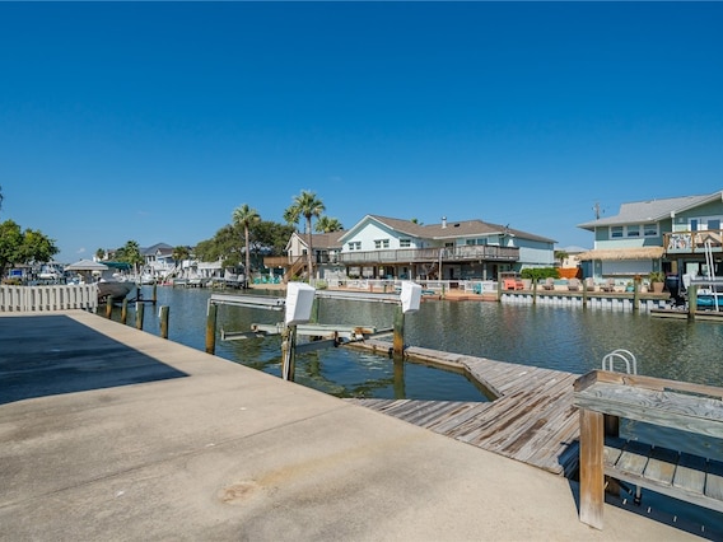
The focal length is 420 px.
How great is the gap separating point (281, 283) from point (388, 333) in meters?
39.4

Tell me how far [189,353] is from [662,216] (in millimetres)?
33072

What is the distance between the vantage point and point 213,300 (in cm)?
1183

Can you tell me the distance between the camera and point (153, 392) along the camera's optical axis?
5962 millimetres

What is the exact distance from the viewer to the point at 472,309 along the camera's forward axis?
25977 millimetres

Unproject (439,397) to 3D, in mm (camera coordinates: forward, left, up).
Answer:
(8694, -1587, -2588)

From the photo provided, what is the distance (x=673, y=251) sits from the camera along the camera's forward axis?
27.5 m

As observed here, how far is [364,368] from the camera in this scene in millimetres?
11441

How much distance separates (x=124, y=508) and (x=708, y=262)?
102 ft

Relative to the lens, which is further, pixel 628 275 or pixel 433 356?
pixel 628 275

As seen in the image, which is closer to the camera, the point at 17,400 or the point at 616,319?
the point at 17,400

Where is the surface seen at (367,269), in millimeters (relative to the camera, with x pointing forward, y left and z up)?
(50785, -638, 205)

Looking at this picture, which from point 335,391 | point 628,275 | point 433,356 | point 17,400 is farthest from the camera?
point 628,275

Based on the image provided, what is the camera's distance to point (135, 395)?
579 centimetres

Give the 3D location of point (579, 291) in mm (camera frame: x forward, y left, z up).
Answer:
(28983, -14613, -1423)

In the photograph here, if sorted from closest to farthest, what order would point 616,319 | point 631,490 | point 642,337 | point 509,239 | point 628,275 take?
point 631,490
point 642,337
point 616,319
point 628,275
point 509,239

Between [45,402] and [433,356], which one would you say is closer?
[45,402]

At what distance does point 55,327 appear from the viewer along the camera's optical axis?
12.8 m

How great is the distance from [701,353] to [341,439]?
14.1m

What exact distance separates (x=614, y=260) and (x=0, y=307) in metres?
37.1

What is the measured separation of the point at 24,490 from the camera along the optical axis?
315cm

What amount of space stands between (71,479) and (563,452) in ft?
15.7

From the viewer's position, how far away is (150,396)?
576 cm
